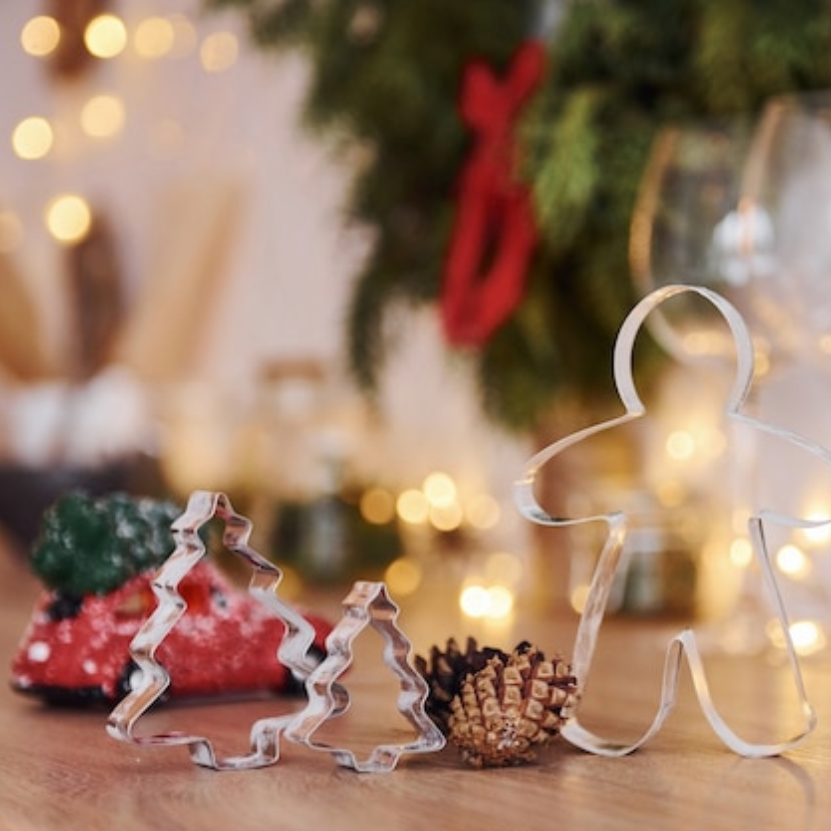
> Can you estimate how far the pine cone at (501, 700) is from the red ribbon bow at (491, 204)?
The direct distance between the red ribbon bow at (491, 204) and the pine cone at (501, 700) works out to 48.2 centimeters.
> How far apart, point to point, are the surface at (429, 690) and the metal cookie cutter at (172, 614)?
Taking depth into account, the surface at (429, 690) and the metal cookie cutter at (172, 614) are 7.9 centimeters apart.
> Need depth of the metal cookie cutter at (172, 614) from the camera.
The metal cookie cutter at (172, 614) lies at roughly 66.5 centimeters from the camera.
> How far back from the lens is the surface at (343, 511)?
Relative to the camera, the surface at (343, 511) sits at a depth of 124.1 centimeters.
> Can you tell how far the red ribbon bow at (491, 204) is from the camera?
From the lens, the red ribbon bow at (491, 204) is about 111.3 centimeters away.
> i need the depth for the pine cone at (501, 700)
From the lens, the pine cone at (501, 700) is about 66.5 centimeters away.
